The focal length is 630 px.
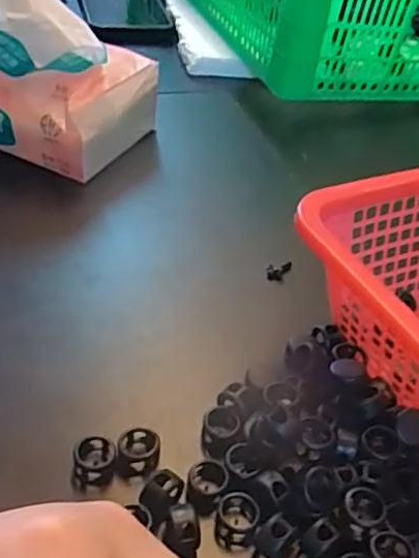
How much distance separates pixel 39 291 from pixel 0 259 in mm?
37

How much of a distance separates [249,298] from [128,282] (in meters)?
0.067

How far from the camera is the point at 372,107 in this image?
1.810 ft

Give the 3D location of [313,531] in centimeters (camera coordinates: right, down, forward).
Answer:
(4.0, 9.6, 23.4)

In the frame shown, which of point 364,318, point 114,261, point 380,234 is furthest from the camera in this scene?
point 114,261

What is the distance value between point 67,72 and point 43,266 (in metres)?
0.136

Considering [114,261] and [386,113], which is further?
[386,113]

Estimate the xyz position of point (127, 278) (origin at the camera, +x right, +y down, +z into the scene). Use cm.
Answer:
(-4.5, 0.0, 35.4)

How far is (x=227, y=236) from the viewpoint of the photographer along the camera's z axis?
1.295 feet

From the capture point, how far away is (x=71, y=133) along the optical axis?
1.300 ft

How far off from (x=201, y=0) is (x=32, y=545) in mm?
615

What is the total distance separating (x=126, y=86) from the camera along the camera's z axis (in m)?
0.428

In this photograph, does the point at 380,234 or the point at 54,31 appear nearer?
the point at 380,234

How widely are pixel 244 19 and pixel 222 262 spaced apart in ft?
0.956

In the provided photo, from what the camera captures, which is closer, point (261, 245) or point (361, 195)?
point (361, 195)

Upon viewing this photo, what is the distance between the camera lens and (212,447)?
27.4 cm

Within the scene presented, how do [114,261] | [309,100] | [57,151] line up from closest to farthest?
[114,261], [57,151], [309,100]

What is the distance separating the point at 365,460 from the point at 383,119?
1.223ft

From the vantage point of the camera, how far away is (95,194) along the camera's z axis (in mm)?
417

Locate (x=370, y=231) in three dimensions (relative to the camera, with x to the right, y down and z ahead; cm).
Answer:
(8.4, -2.4, 32.4)

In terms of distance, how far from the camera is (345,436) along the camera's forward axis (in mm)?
268

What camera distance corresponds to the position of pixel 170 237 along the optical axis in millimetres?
386

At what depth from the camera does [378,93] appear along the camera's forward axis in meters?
0.552
